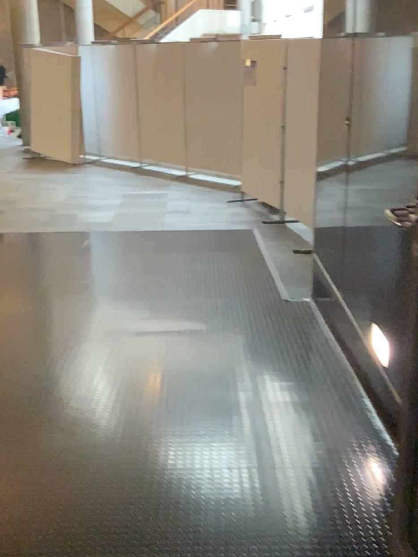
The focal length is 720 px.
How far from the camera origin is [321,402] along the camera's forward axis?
342 cm

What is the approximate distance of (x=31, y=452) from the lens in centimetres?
293

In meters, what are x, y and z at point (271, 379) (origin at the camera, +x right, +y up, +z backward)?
(0.31, -0.51, -3.69)

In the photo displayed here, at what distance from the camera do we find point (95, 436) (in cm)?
308

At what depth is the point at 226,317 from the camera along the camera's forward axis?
4638 mm

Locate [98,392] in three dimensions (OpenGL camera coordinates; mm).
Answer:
(-543, -561, -3541)

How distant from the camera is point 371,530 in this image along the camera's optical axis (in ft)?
7.89

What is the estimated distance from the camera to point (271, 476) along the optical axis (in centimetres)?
275

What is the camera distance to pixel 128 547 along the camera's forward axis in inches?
91.5

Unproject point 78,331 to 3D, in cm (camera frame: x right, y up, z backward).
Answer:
(-81, -33, -444)

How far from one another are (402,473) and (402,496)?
7 cm

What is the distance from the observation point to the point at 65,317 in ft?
15.2

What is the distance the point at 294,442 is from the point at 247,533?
69 cm

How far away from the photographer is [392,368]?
2.03 metres
